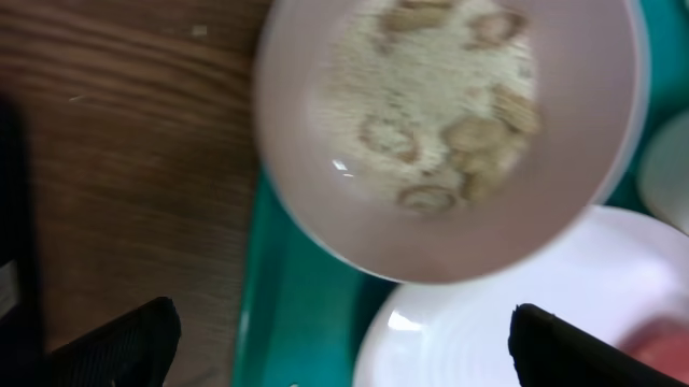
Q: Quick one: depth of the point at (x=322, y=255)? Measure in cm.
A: 17.1 cm
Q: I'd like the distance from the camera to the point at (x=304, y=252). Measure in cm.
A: 17.0 cm
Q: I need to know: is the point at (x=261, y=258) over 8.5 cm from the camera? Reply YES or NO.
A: YES
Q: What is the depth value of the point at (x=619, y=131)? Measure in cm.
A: 11.1 cm
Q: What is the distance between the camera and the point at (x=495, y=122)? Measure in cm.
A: 13.7 cm
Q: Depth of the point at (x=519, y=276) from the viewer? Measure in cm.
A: 17.2 cm
